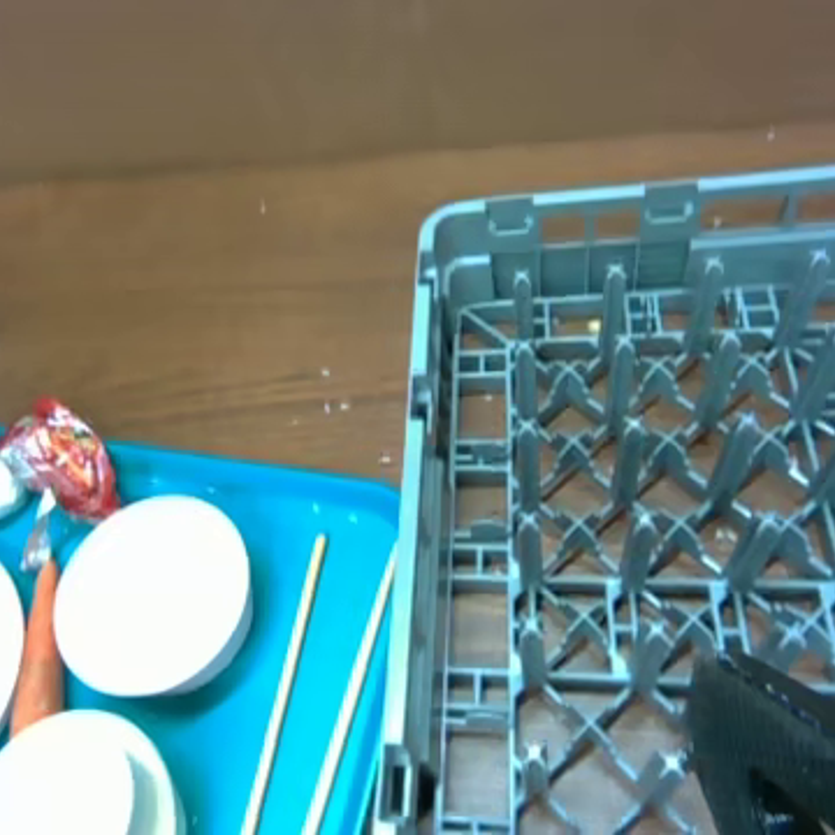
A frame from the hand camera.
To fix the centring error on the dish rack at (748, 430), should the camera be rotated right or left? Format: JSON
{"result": "right"}
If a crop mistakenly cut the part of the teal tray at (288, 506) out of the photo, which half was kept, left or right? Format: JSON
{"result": "right"}
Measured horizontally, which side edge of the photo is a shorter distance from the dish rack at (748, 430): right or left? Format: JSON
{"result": "right"}
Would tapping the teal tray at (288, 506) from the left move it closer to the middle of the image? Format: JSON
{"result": "yes"}
